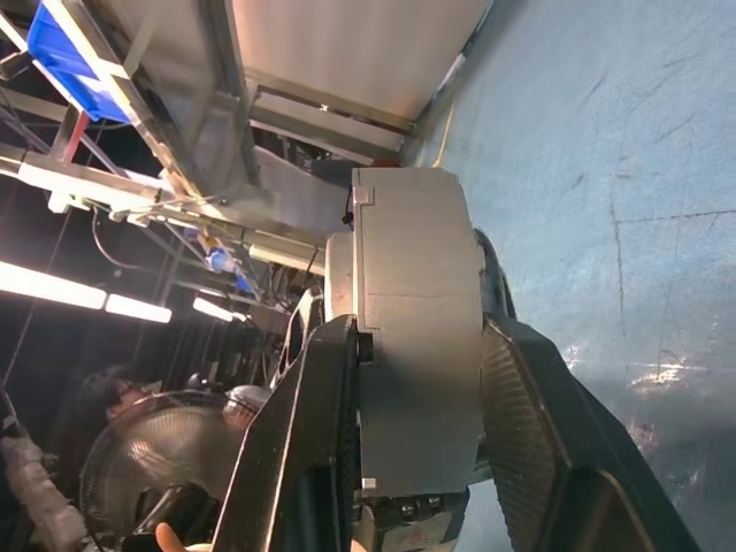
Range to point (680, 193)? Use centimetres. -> 22.9 centimetres.
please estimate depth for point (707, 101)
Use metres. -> 0.229 metres.
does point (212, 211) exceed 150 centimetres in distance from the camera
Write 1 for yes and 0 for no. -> 0
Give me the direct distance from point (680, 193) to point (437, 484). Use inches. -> 8.3 inches.
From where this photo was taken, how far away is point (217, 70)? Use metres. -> 0.906 metres.
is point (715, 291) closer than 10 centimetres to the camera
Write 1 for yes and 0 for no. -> 0
